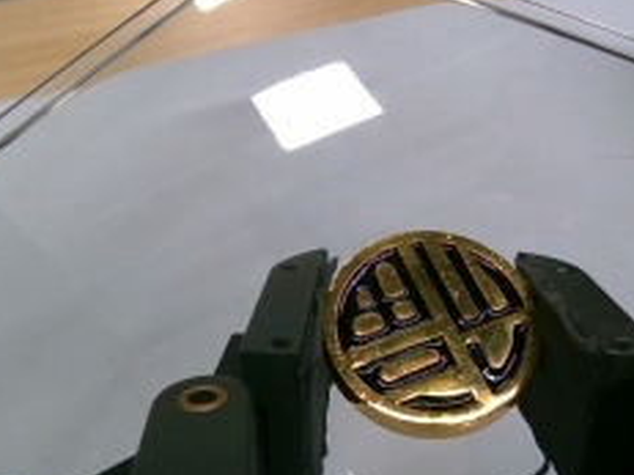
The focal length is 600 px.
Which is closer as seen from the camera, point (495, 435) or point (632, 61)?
point (495, 435)

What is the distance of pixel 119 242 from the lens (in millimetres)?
214

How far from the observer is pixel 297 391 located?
7.4 cm

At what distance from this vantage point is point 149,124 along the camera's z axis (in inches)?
9.58

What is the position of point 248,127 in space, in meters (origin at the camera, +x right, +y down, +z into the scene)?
(-0.027, -0.044, 0.244)

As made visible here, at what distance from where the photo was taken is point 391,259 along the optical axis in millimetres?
96

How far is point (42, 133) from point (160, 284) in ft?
0.273

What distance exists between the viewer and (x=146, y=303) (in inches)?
7.93

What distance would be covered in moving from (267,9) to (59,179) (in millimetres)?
129

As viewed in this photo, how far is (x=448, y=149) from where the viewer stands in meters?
0.240

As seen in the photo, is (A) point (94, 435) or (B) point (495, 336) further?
(A) point (94, 435)

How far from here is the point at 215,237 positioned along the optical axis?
216 mm

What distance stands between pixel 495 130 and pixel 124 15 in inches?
7.50

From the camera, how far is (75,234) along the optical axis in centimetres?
21.5

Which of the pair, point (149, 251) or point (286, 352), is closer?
point (286, 352)

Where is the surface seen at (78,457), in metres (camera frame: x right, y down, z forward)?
(-0.069, 0.064, 0.175)
